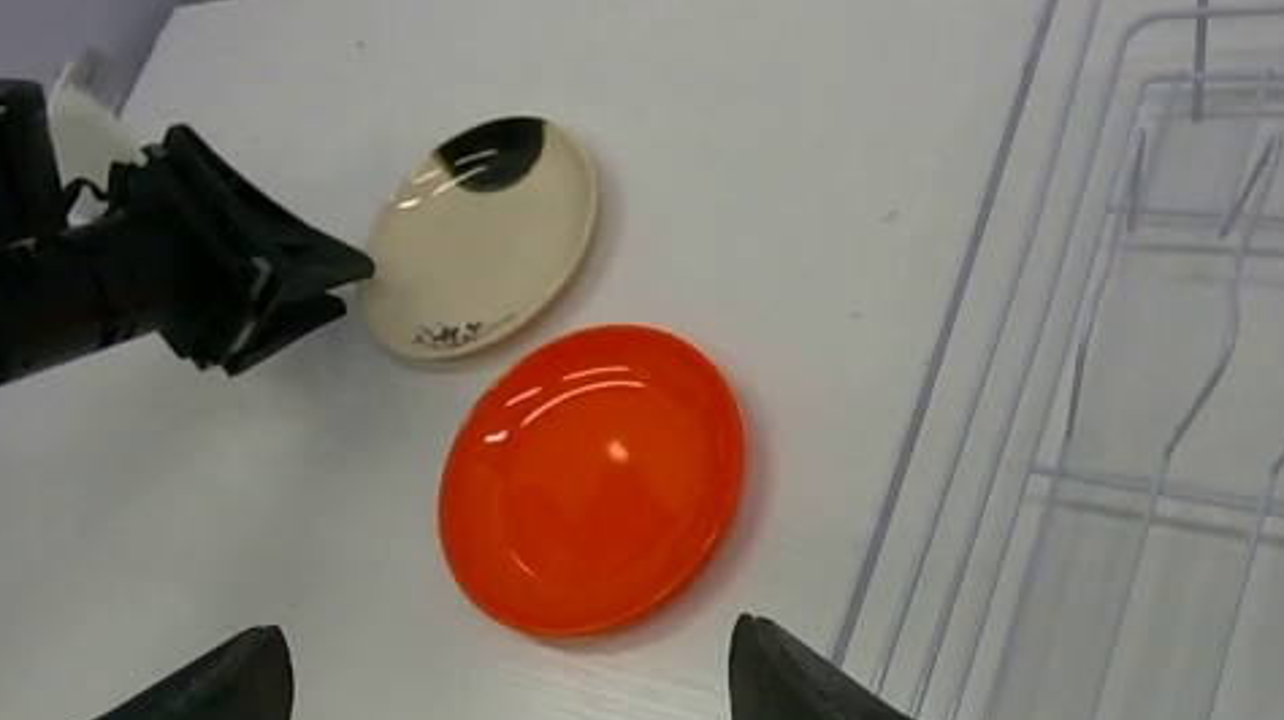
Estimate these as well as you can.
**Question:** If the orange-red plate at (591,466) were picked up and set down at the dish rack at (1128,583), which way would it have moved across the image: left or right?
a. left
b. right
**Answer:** b

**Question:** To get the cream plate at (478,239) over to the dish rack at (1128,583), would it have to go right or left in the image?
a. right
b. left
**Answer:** a

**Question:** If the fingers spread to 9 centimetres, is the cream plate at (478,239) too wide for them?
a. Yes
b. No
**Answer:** a

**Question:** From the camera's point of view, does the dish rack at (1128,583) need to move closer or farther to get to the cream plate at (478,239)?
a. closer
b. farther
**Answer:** b

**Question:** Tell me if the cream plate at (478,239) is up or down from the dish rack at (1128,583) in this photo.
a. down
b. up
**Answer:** b

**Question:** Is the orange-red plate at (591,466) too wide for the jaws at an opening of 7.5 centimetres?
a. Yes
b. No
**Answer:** a

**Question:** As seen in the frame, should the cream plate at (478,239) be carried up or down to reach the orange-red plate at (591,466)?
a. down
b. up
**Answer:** a

